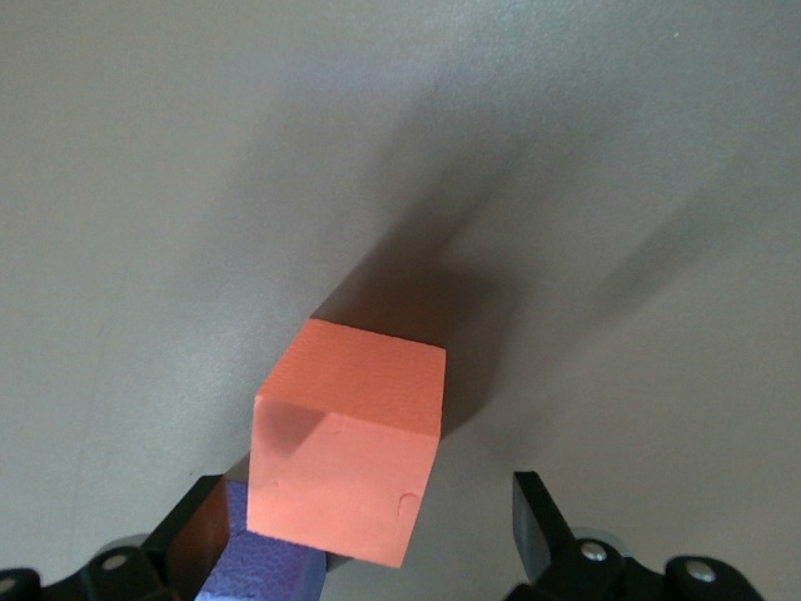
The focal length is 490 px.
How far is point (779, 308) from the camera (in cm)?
18.2
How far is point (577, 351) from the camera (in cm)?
19.9
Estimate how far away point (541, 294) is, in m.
0.190
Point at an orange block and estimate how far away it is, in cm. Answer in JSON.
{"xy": [348, 406], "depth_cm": 15.7}
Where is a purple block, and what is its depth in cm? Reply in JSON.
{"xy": [259, 569], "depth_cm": 21.1}
